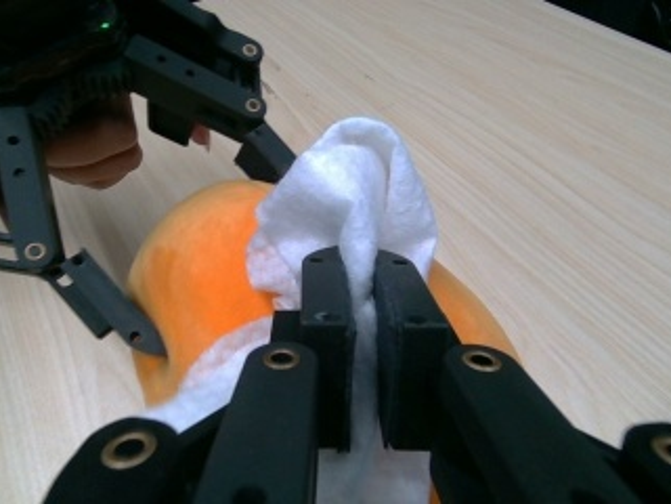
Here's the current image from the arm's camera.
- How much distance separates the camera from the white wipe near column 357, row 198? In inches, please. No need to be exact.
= 4
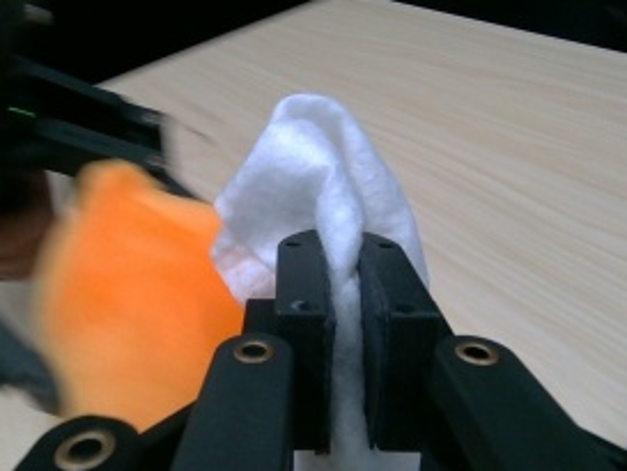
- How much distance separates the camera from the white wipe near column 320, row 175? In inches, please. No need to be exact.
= 4
